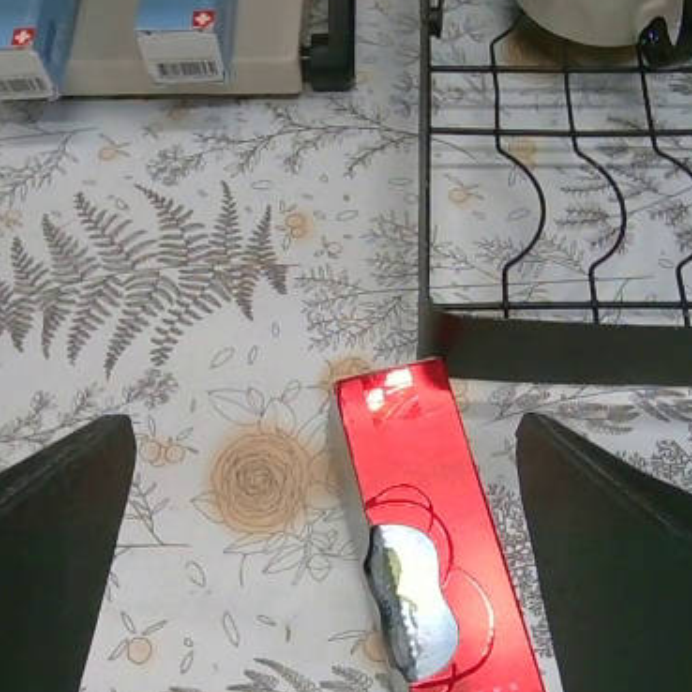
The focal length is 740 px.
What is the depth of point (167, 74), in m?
0.342
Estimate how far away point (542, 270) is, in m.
0.331
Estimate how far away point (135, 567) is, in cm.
28.6
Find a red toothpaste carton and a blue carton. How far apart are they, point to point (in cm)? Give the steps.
Red toothpaste carton: pixel (460, 649), depth ≈ 22.4 cm
Blue carton: pixel (17, 29), depth ≈ 32.5 cm
Gap across the image ≈ 29.3 cm
Depth gap = 32.5 − 22.4 = 10.1 cm
Straight-line distance = √(gap across the image² + depth gap²) = √(29.3² + 10.1²) = 31.0 cm
